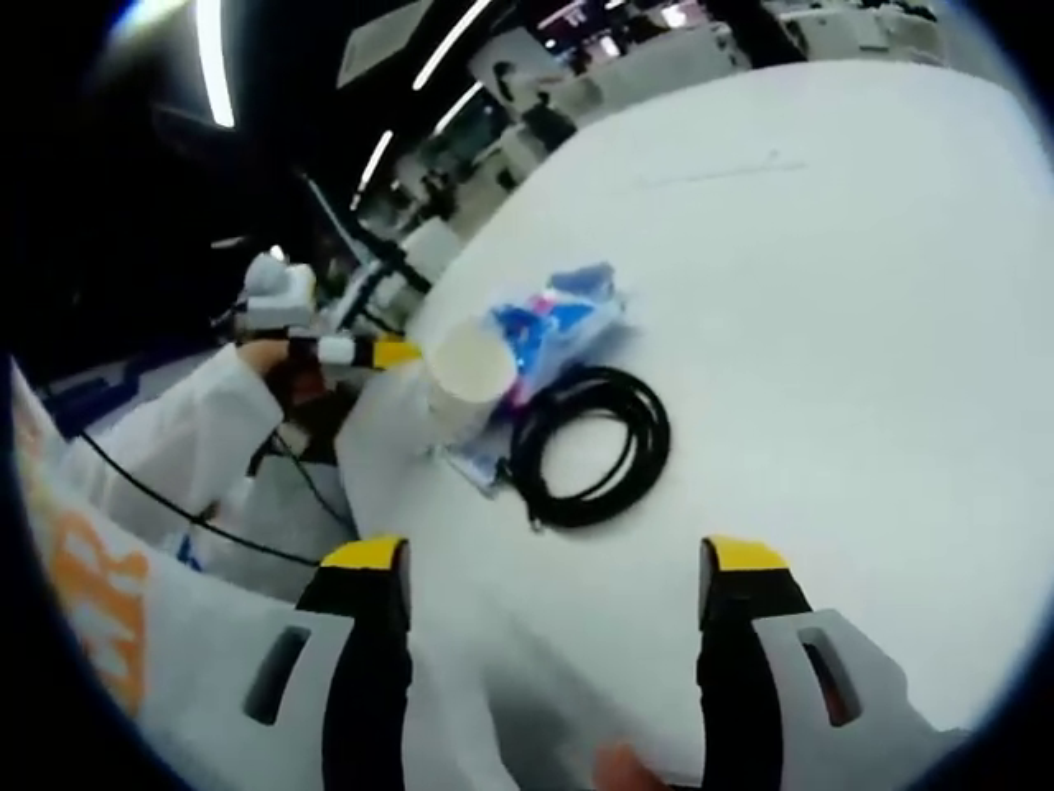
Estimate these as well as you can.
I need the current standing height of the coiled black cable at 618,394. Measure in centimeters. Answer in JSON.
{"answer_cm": 2.0}

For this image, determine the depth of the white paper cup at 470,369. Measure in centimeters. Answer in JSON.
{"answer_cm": 24.2}

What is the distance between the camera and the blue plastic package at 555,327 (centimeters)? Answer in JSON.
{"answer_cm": 24.0}

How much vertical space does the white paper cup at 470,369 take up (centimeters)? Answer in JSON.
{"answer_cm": 9.2}

